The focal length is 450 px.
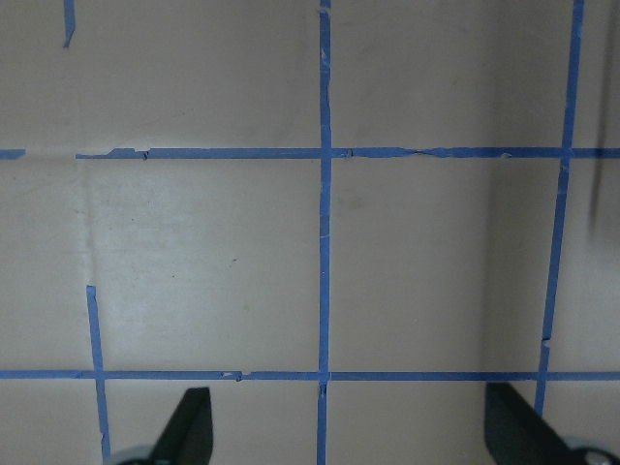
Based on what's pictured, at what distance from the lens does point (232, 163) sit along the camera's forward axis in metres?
0.45

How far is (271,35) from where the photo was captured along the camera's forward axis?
431 mm

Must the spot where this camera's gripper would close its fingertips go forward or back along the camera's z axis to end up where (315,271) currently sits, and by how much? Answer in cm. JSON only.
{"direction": "forward", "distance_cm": 31.3}

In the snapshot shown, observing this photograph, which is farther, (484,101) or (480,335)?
(480,335)

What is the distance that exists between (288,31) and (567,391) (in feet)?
1.58

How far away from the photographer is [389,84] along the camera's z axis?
438 millimetres

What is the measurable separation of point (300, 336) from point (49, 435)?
0.31 metres

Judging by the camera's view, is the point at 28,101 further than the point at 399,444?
No

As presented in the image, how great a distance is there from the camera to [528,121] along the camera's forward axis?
44.3 cm

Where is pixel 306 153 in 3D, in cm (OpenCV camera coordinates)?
(-0.5, -7.9, 45.1)

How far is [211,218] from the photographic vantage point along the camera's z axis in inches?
18.25

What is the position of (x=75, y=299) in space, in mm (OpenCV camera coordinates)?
(-253, 72, 481)

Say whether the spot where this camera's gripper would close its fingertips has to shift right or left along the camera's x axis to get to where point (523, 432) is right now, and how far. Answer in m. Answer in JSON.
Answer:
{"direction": "right", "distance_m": 0.044}

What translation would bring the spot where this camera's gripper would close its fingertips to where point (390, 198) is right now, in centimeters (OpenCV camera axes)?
(6.8, -9.3, 29.8)

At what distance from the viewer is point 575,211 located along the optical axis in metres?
0.46

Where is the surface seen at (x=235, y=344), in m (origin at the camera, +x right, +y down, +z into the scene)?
(-0.082, 0.121, 0.488)

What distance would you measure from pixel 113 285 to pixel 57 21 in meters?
0.27

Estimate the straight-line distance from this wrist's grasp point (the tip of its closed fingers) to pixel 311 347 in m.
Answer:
0.34

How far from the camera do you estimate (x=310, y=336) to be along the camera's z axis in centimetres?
48.6

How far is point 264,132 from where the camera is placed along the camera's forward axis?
0.45m

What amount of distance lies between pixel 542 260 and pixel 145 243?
0.41 metres

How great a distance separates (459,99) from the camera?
0.44 m

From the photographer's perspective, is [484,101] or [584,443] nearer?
[484,101]

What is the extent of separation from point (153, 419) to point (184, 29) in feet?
1.36

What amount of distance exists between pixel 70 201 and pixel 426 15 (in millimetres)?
398
